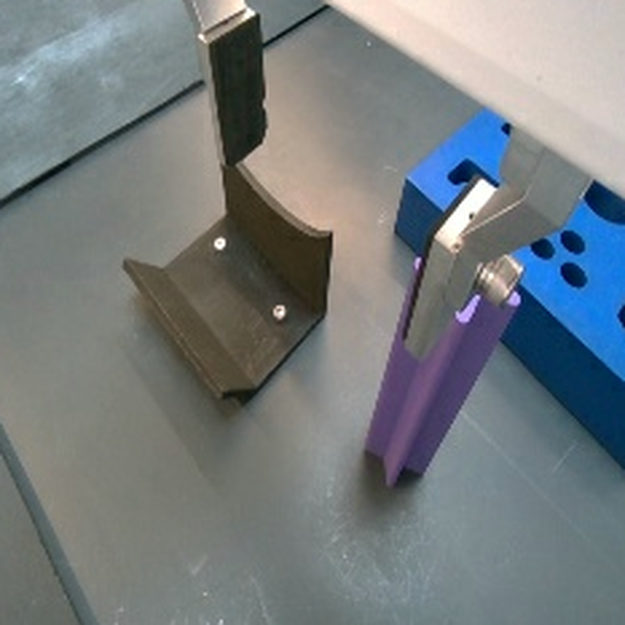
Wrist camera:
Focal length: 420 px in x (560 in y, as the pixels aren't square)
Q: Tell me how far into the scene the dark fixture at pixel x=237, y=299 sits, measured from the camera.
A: about 34.0 cm
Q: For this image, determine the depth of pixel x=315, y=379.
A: about 32.0 cm
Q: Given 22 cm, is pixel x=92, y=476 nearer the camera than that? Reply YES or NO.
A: NO
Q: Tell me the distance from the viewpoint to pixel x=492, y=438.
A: about 30.5 cm
